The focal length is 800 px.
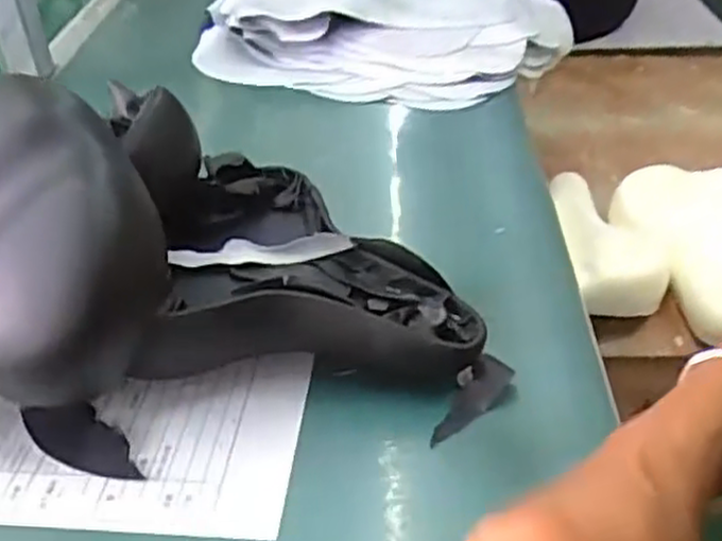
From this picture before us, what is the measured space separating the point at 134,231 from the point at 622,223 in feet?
2.278

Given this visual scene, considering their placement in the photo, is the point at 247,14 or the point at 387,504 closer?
the point at 387,504

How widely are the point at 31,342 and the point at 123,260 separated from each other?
6.1 cm

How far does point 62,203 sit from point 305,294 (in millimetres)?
140

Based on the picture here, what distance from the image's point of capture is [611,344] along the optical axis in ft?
2.718

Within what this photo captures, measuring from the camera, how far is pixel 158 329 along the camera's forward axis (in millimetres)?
436

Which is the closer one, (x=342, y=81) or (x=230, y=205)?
(x=230, y=205)

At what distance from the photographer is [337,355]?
1.586 feet

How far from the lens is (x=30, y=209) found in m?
0.404

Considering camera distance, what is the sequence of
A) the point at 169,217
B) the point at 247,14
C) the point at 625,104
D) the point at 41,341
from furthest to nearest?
the point at 625,104 → the point at 247,14 → the point at 169,217 → the point at 41,341

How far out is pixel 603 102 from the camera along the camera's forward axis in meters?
1.385

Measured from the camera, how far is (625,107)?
134.5 centimetres

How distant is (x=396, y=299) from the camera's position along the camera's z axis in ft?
1.590

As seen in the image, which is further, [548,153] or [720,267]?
[548,153]

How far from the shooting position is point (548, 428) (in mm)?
458

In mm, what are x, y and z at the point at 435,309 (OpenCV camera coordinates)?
(44, 23, 475)

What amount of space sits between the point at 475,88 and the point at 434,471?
20.23 inches

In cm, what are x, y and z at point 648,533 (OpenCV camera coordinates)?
(9.2, 8.4, 25.1)

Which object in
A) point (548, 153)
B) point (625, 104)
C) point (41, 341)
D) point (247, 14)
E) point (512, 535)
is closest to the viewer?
point (512, 535)

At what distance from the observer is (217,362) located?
0.477 metres

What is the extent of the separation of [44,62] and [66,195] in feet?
1.740

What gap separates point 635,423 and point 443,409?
165mm

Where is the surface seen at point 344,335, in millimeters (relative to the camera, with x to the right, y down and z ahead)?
(-10, 39, 471)
